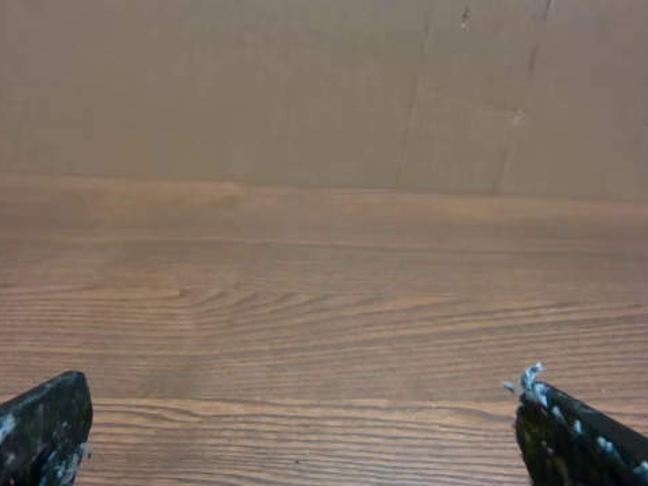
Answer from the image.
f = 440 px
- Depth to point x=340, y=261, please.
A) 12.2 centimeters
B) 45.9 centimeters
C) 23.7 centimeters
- B
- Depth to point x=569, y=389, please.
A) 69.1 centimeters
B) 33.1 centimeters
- B
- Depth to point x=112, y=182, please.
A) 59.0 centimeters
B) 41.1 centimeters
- A
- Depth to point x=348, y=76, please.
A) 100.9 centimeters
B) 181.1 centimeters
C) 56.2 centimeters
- C
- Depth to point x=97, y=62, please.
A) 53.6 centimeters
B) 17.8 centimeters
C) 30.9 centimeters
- A
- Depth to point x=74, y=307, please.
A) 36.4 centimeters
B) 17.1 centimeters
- A
